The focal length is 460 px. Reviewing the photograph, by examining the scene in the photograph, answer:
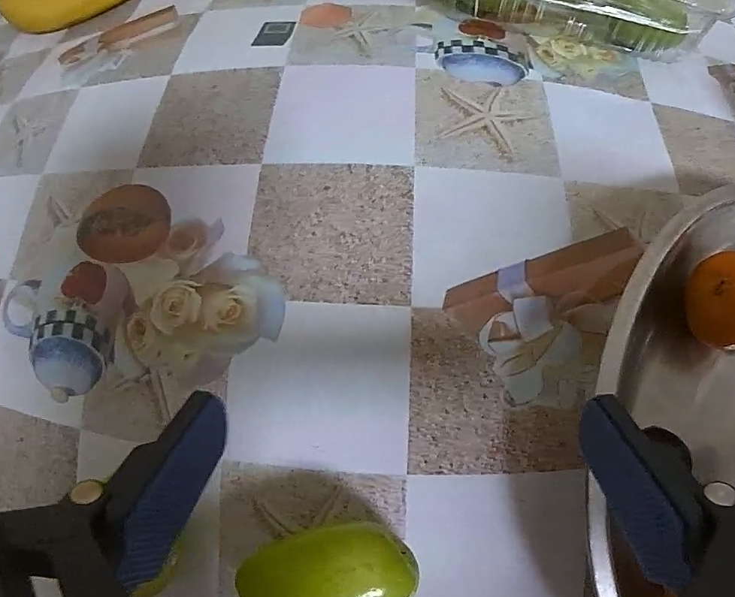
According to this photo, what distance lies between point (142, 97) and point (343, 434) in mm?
200

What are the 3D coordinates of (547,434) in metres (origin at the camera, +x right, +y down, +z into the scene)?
(0.064, 0.050, 0.153)

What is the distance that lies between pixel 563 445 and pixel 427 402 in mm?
53

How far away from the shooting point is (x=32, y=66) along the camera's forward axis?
23.7cm

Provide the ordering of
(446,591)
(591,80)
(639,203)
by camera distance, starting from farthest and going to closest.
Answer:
1. (591,80)
2. (639,203)
3. (446,591)

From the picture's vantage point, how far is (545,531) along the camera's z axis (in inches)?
5.57

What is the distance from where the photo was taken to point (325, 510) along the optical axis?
14.9 cm

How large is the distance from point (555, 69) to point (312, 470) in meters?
0.223

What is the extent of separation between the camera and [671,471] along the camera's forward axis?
7.1cm

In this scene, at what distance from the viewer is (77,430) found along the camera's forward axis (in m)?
0.159

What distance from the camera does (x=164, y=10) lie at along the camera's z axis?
24.3 centimetres

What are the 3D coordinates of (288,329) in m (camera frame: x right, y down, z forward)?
(-0.029, 0.012, 0.169)

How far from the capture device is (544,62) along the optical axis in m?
0.210

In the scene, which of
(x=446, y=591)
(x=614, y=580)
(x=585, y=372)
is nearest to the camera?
(x=614, y=580)

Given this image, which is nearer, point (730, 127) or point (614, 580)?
point (614, 580)

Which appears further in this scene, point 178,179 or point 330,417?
point 178,179

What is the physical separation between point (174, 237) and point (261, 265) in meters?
0.043

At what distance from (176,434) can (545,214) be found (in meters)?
0.160

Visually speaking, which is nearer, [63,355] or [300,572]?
[300,572]

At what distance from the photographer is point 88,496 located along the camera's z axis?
67mm

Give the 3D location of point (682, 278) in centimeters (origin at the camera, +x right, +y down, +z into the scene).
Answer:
(12.6, -0.6, 15.5)

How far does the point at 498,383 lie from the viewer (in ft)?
0.525

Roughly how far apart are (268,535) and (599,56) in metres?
0.285
